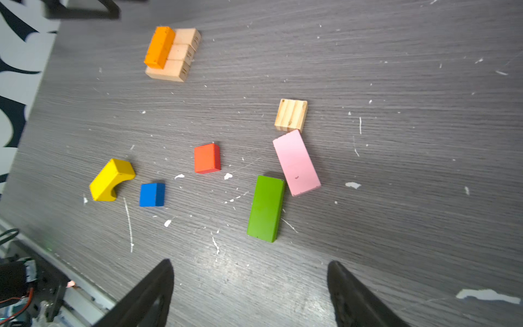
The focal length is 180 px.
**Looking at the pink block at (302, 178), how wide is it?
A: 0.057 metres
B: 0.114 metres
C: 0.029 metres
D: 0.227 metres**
C

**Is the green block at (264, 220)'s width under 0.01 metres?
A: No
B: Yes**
A

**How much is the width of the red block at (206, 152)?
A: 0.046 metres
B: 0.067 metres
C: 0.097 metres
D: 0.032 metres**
D

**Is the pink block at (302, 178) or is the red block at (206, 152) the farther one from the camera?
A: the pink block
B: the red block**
B

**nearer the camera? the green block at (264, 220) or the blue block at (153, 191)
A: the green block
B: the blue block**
A

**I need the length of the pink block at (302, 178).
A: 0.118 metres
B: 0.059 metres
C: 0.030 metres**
B

